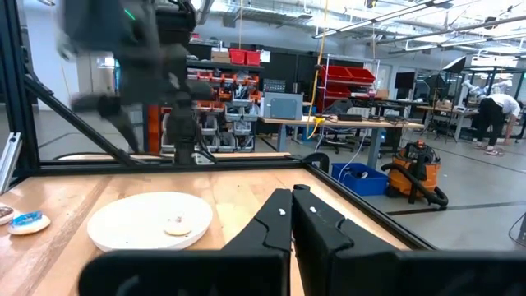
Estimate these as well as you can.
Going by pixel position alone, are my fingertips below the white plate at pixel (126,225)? no
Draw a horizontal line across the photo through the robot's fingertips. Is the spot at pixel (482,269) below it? yes
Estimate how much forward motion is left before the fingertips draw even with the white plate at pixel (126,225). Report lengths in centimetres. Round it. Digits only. 27
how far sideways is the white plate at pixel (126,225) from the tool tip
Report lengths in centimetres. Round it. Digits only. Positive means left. +24
